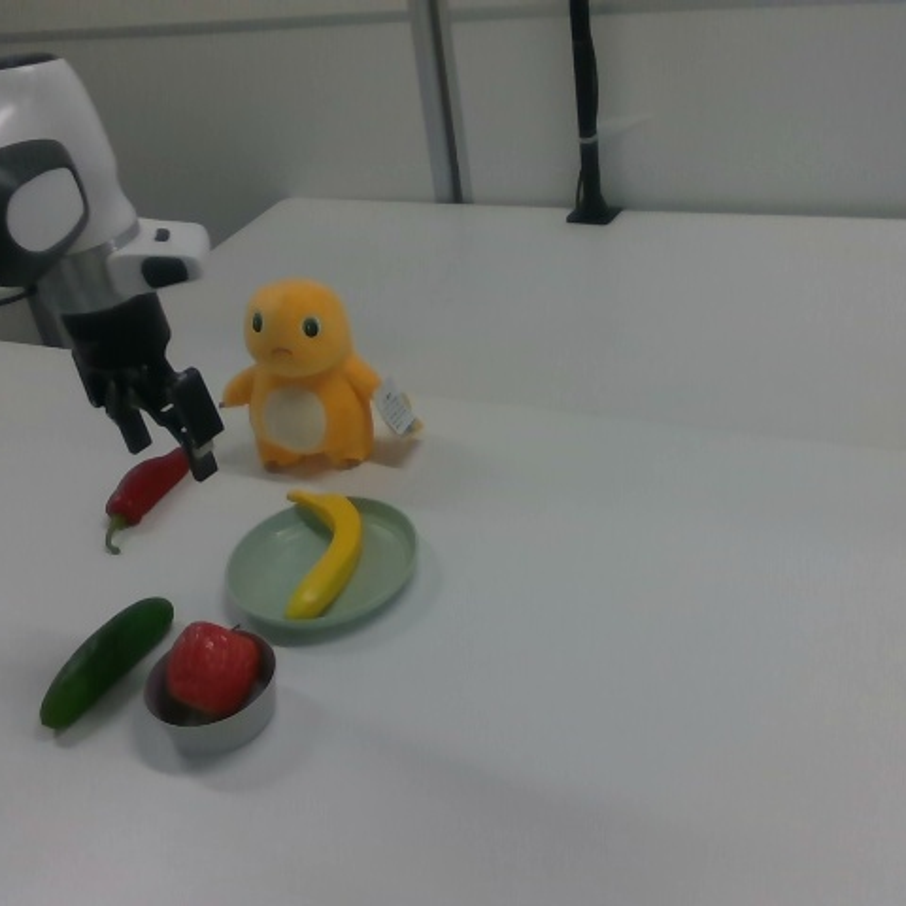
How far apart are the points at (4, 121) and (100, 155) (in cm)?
7.8
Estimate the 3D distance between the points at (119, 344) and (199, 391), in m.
0.070
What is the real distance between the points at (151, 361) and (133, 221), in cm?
10.9
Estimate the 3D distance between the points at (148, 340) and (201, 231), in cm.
9.4
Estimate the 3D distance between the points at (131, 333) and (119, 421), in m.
0.133
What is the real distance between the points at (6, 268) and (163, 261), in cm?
13.2
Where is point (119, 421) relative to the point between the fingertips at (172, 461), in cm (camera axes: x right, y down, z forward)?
-4.6, -3.4, 0.2
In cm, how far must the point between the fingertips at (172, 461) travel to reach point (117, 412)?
6.2
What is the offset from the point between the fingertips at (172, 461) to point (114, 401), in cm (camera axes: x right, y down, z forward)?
-4.1, -5.0, -3.3
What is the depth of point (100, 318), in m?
0.872
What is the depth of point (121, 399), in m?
0.967
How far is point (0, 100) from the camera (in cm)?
75.7
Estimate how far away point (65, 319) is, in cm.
88.2
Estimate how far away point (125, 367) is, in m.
0.889
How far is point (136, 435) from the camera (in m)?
1.003
